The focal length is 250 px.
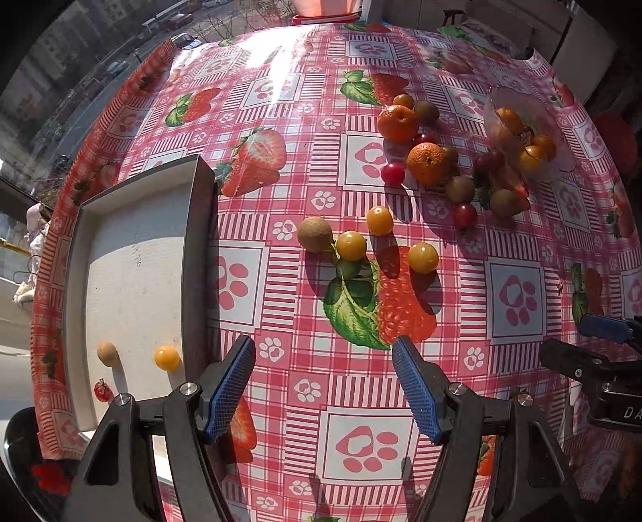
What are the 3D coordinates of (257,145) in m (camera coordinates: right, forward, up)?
(-0.066, 0.219, 0.129)

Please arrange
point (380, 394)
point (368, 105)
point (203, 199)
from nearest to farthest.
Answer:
point (380, 394) → point (203, 199) → point (368, 105)

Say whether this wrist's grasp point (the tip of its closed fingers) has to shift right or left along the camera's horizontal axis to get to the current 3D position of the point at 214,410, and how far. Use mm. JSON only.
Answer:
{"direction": "left", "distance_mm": 35}

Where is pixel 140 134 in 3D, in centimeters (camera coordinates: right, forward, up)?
(-28.1, 25.7, 21.4)

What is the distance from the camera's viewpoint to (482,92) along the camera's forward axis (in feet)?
0.728

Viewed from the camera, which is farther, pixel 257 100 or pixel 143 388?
pixel 257 100

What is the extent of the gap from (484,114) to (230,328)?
0.324m

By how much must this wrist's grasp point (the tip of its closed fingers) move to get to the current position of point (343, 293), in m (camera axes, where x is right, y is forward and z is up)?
(0.015, 0.050, 0.020)

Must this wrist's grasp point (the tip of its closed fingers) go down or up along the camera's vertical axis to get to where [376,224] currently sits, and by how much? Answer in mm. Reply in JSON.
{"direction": "up", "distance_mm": 71}

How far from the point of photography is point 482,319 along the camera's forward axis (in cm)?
16.6

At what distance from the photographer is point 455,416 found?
6.1cm

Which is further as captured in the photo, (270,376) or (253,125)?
(253,125)

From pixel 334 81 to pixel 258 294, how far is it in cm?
26.6

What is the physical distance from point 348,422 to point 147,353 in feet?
0.610

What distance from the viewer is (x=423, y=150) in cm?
16.9

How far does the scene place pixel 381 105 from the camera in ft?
0.727

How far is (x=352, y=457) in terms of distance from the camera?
0.498 ft

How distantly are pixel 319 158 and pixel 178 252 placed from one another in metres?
0.155

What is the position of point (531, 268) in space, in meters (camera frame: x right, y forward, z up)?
(0.192, 0.169, 0.005)

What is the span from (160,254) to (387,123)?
9.45 inches

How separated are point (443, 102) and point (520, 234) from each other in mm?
179

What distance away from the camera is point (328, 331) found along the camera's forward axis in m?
0.176

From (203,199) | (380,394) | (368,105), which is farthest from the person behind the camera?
(368,105)

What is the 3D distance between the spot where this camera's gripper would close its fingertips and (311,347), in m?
0.048

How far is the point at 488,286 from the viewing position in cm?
17.1

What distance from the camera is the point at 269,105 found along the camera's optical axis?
0.763 ft

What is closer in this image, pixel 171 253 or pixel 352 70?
pixel 171 253
